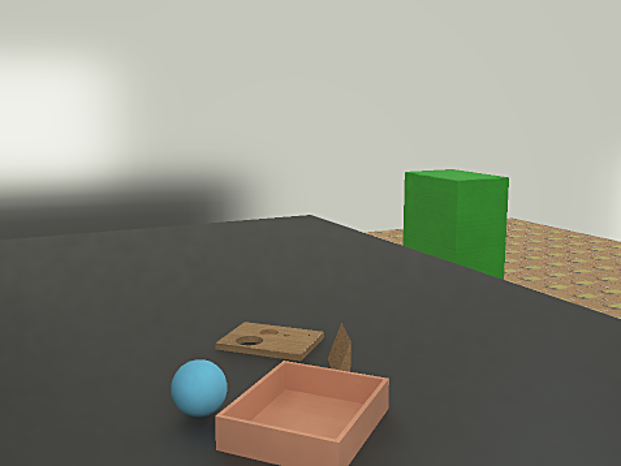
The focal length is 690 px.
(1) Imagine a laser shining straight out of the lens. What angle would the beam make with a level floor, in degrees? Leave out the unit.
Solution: 11
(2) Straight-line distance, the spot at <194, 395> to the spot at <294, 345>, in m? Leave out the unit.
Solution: 0.265
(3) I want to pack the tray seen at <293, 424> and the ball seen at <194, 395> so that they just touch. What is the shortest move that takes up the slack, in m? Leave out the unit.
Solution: 0.028
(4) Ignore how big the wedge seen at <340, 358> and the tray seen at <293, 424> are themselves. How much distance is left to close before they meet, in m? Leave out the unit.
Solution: 0.054
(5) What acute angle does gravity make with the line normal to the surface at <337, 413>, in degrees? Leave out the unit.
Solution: 0
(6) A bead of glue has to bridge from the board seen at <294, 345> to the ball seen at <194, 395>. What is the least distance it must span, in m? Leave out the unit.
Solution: 0.169
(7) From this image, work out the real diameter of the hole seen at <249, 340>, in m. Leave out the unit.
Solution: 0.042
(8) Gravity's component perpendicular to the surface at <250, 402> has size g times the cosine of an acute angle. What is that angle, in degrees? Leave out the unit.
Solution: 89
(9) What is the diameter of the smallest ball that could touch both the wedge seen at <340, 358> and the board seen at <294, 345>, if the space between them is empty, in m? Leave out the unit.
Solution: 0.033
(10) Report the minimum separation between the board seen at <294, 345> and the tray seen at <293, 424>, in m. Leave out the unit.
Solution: 0.099
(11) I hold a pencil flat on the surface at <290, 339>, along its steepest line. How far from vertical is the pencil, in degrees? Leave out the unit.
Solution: 90
